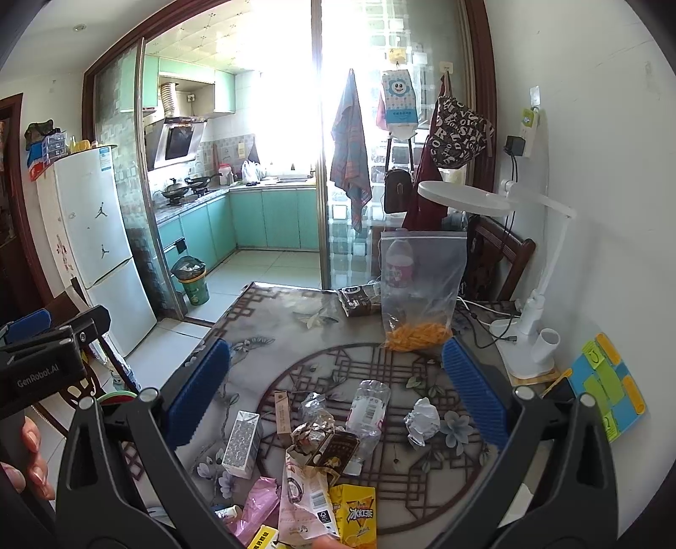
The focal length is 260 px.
From the viewpoint of this photo, the spot at pixel (158, 250) is 154 centimetres away.
The picture puts the spot at pixel (295, 182) at a depth of 267 centimetres.
The range offset of the spot at pixel (159, 182) beyond the spot at pixel (346, 252) is 84 centimetres.
The spot at pixel (215, 362) appears at a camera distance of 9 centimetres.
Out of the spot at pixel (125, 334) and the spot at pixel (367, 65), closest to the camera is the spot at pixel (367, 65).
